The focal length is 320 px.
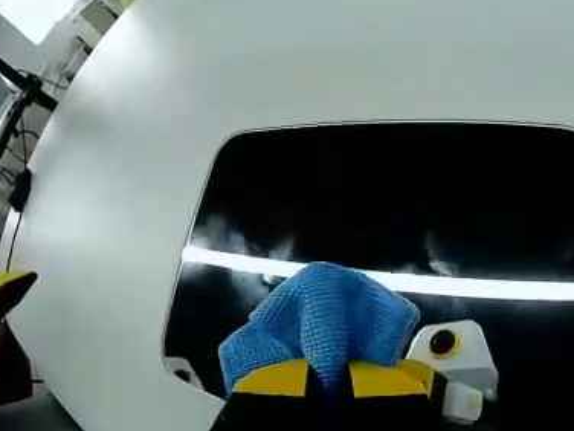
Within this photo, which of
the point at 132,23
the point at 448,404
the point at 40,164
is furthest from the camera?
the point at 132,23

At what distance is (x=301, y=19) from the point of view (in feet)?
0.829

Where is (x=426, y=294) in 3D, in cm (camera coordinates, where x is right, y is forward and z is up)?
(5.8, 12.3, -3.3)

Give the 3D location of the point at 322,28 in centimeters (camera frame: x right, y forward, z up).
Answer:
(2.7, 23.3, 15.5)

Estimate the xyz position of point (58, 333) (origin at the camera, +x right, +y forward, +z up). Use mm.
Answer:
(-232, 247, -117)

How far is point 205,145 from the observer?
0.233 metres

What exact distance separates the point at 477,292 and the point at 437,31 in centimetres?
17.9

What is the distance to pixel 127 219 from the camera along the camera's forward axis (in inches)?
9.69

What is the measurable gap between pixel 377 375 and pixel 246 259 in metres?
0.101

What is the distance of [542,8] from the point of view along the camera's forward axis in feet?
0.488

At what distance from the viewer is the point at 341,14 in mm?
232

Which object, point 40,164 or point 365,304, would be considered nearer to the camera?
point 365,304

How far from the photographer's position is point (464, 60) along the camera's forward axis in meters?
0.163

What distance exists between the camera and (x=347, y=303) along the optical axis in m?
0.106

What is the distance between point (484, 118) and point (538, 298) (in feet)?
0.322

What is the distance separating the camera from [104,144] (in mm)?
329

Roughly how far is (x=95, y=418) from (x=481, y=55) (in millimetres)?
389

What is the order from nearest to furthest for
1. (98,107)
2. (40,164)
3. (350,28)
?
(350,28) → (98,107) → (40,164)

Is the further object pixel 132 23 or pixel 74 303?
pixel 132 23

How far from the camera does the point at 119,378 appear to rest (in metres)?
0.190

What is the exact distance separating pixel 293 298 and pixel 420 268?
0.058 m

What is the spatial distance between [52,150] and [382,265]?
58.0 centimetres

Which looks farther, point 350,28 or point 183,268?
point 350,28
